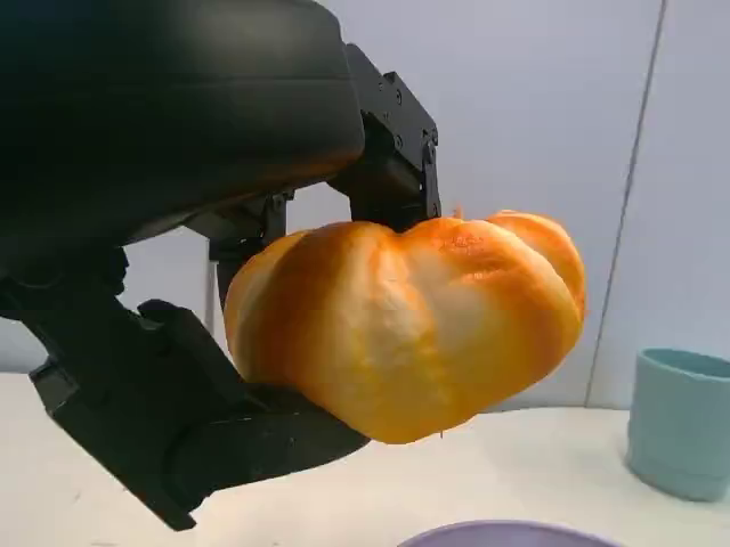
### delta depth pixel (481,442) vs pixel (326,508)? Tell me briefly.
100mm farther.

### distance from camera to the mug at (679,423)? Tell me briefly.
Roughly 319mm.

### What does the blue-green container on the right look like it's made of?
It looks like it is made of smooth plastic or ceramic.

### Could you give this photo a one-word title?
Grasp

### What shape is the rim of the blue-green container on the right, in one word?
Round

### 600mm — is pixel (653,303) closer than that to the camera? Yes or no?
yes

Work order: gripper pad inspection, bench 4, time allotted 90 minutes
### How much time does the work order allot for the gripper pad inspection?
The work order allots 90 minutes for the inspection.

